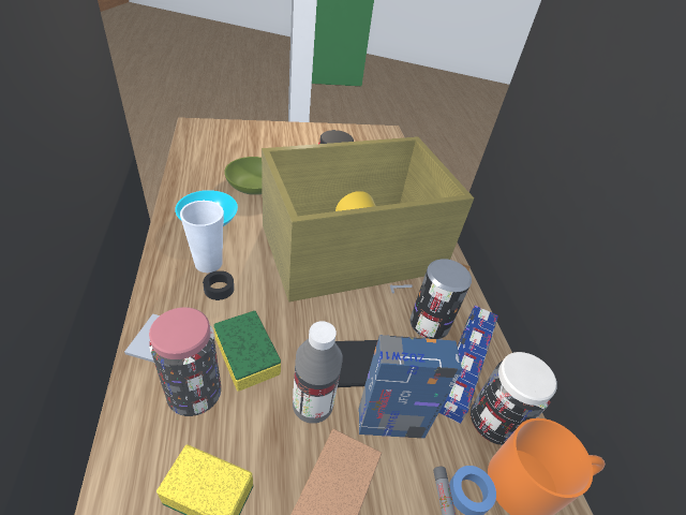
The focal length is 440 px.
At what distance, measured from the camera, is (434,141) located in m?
2.73

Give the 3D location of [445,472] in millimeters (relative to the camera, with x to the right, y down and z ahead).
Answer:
(125, 263, 534)

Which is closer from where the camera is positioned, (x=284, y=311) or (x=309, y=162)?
(x=284, y=311)

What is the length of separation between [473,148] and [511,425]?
2425 millimetres

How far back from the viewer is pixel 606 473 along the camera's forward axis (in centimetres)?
89.5

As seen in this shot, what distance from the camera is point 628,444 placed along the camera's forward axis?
838mm

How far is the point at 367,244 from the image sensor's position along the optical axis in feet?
2.25

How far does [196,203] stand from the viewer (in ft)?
2.31

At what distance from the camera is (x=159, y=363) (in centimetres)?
48.2

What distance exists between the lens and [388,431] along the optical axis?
0.56m

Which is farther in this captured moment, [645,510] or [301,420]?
[645,510]

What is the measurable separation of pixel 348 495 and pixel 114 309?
2.559 ft

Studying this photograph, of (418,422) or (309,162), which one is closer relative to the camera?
(418,422)

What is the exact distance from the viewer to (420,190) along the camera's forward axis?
832mm

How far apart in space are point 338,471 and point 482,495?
0.20 meters

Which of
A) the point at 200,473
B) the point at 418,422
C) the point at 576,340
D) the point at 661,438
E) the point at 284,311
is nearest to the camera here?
the point at 200,473

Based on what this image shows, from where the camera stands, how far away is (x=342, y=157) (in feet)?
2.59

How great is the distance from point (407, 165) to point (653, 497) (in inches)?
29.65

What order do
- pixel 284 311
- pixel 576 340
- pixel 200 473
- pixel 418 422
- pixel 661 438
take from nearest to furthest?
pixel 200 473
pixel 418 422
pixel 284 311
pixel 661 438
pixel 576 340

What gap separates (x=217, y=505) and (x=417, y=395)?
0.24 meters

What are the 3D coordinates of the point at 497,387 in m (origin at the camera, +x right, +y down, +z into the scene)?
(0.188, 0.158, 0.529)

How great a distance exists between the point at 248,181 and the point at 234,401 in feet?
1.68

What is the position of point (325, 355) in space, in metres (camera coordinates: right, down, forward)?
(-0.020, 0.110, 0.490)
